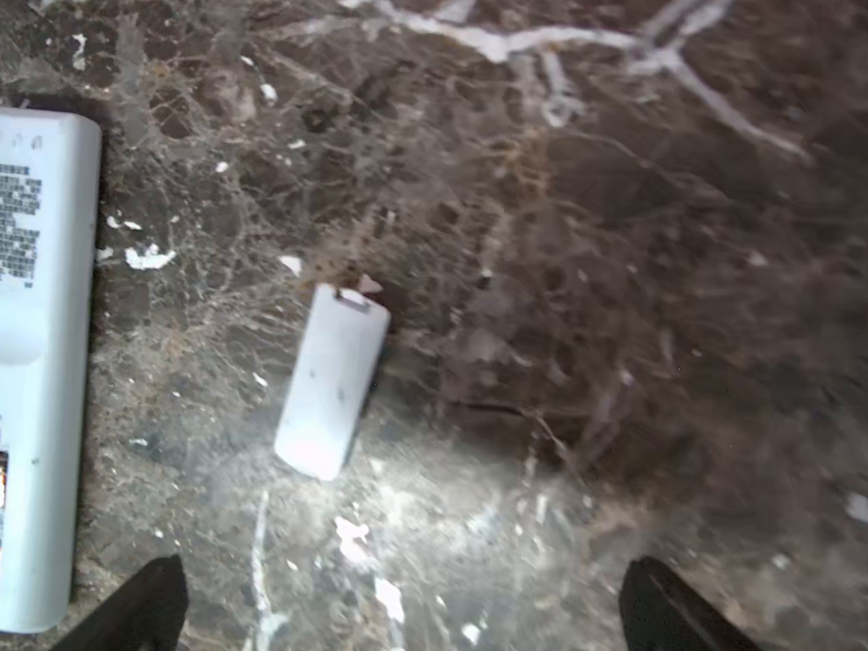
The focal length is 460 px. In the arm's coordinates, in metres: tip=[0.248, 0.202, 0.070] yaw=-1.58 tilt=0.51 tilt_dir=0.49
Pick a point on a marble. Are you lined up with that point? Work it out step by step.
Marble: pixel (672, 140)
Spot straight below the gripper: (441, 480)
Offset right in the picture ≈ 0.066 m
Offset up in the picture ≈ 0.096 m
Picture right, in the arm's axes = (cos(yaw), sin(yaw)) = (cos(-1.58), sin(-1.58)) = (-0.009, -1.000)
Picture up, in the arm's axes = (-sin(yaw), cos(yaw)) = (1.000, -0.009)
Move = offset right × picture right + offset up × picture up = 0.066 × (-0.009, -1.000) + 0.096 × (1.000, -0.009) = (0.095, -0.067) m
Target = tip + move = (0.248, 0.202) + (0.095, -0.067) = (0.343, 0.135) m
Distance to move = √(0.095² + (-0.067)²) = 0.116 m
Lined up (within 0.02 m)? 0.116 ≥ 0.02, so no
